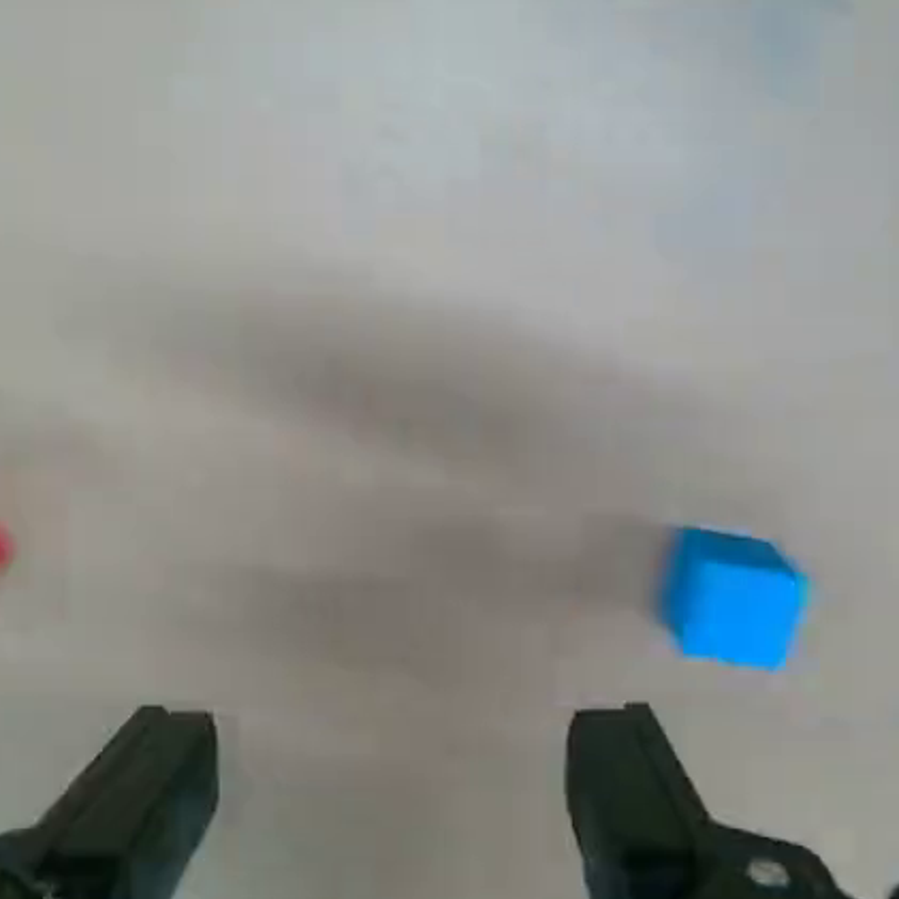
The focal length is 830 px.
If the camera stays put, does the blue block at (731, 598) need to go right or left to end up horizontally centred?
A: left B: right
Answer:
A
Does the blue block at (731, 598) span more than 20 millimetres in width?
A: No B: Yes
Answer:
B
